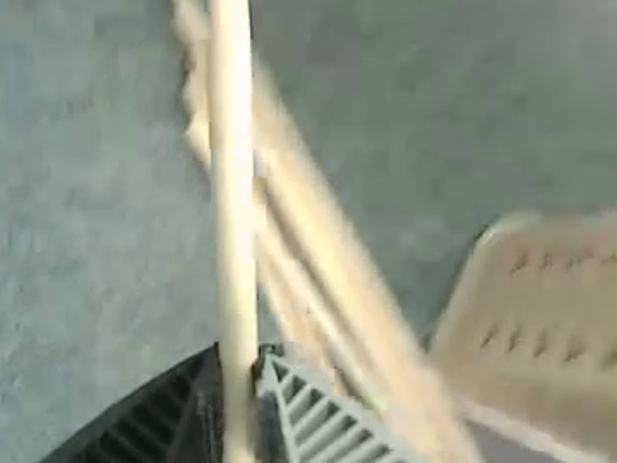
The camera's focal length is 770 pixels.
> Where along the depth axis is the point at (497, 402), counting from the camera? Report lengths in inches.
9.7 in.
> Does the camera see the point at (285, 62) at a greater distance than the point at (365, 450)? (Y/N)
Y.
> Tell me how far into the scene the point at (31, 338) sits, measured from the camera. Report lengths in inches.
9.7 in.
